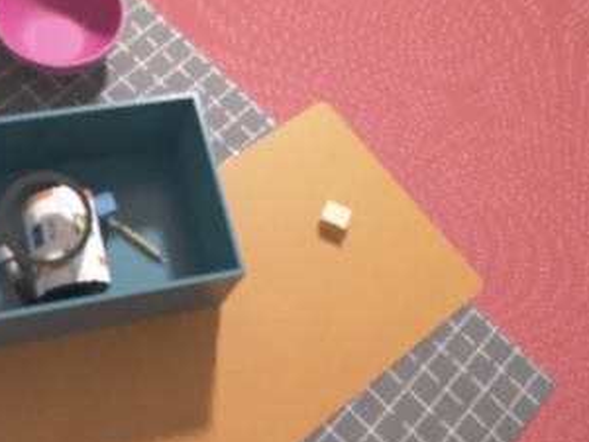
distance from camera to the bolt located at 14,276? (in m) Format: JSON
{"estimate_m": 0.756}

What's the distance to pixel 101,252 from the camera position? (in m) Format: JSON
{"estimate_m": 0.761}

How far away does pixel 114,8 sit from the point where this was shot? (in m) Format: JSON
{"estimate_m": 0.891}

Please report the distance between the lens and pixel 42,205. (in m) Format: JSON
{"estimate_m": 0.745}

